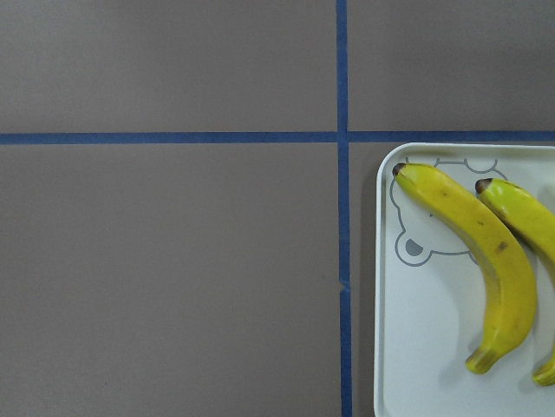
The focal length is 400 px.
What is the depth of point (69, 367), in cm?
35.9
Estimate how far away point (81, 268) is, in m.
0.362
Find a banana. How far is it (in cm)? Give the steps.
Location: (512, 297)
Endpoints: (444, 173), (511, 350)
Span in pixels = sqrt((511 - 444)^2 + (350 - 173)^2) = 189 px
Real span ≈ 16.2 cm
Depth = focal length * real span / span in pixels = 400 * 16.2 / 189 = 34.3 cm
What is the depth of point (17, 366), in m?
0.359
